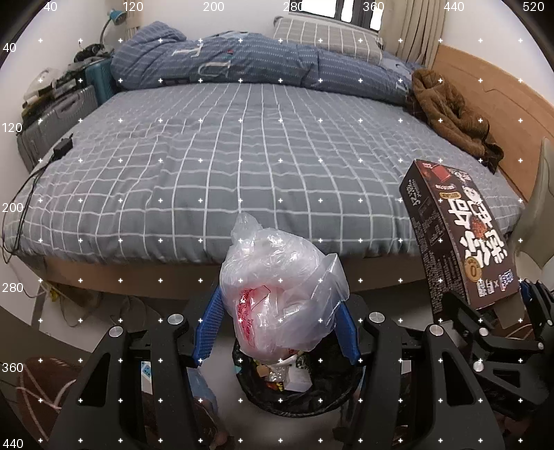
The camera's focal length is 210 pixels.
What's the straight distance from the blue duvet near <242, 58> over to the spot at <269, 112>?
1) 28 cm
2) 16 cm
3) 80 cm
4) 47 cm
4
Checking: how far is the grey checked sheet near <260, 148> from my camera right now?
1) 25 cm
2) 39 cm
2
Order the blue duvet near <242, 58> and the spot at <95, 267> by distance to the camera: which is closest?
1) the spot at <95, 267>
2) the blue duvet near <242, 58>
1
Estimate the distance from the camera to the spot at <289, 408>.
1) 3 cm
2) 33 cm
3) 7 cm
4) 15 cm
2
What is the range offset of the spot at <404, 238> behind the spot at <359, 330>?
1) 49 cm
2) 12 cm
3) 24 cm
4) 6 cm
3
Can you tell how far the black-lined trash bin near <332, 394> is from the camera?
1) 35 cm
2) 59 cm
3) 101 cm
1
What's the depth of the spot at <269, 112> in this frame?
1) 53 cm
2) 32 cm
1
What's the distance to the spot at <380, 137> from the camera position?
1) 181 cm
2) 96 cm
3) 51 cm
3
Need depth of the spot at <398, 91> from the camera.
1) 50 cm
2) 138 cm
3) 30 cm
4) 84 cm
4
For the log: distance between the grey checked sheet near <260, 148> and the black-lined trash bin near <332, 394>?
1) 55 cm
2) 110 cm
1
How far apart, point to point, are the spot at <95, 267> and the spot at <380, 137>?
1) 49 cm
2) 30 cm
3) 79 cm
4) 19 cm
3
